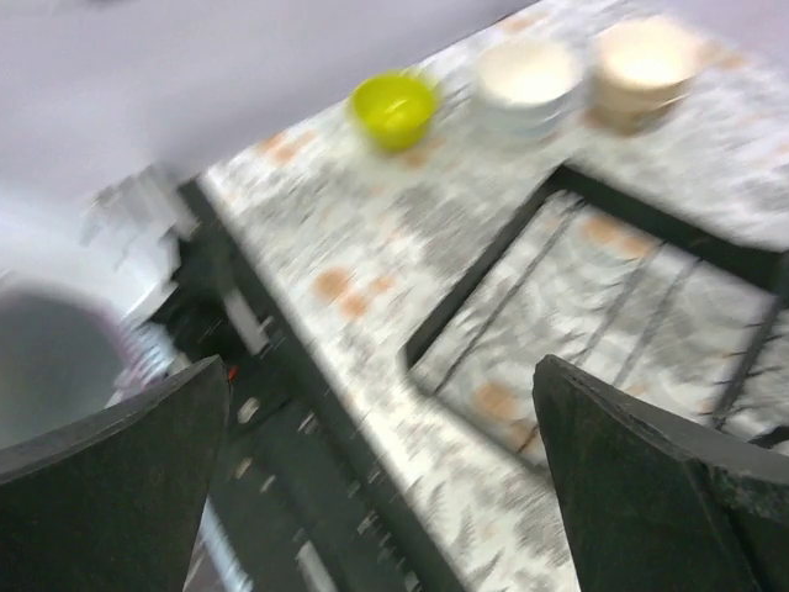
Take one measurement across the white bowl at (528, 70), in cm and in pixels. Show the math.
Real size: about 11.4 cm
Edges: (478, 62), (572, 90)
Size in pixels = sqrt((572 - 478)^2 + (90 - 62)^2) = 98 px
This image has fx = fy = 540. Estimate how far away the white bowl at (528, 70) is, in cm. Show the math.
Distance = focal length * real size / size in pixels = 540 * 11.4 / 98 = 62.8 cm
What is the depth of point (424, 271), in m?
0.586
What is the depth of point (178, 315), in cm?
44.3
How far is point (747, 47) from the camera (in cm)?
71.2
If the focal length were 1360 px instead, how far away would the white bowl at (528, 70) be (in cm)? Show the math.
Distance = focal length * real size / size in pixels = 1360 * 11.4 / 98 = 158.2 cm
